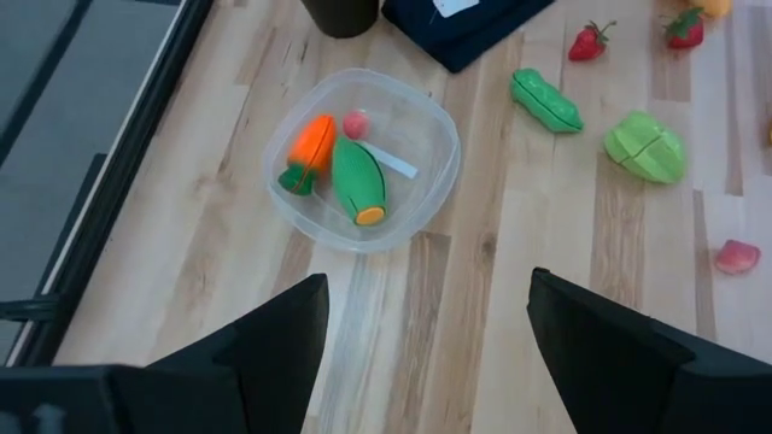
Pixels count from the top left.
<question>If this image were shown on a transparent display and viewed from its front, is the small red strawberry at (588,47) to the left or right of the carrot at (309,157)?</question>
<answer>Right</answer>
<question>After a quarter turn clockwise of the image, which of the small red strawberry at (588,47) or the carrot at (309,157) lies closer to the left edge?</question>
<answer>The carrot</answer>
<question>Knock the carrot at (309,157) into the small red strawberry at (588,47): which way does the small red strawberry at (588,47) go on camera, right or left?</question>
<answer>Right</answer>
